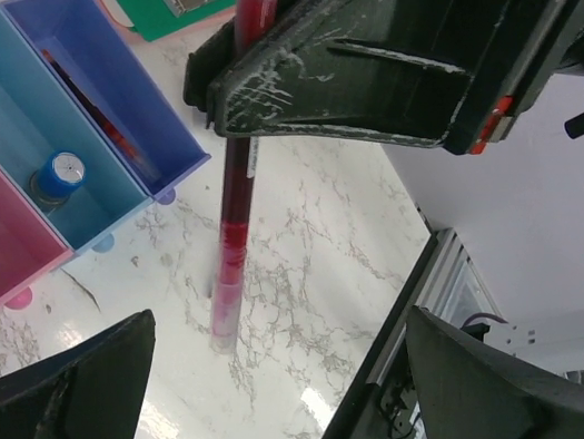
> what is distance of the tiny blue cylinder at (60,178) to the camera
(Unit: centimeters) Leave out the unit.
30.6
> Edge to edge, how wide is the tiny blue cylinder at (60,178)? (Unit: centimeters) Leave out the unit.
2.6
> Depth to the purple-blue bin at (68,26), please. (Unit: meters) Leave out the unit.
0.371
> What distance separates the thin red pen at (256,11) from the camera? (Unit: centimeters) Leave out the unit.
10.5
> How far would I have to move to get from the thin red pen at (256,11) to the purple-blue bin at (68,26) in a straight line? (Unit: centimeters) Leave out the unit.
35.1
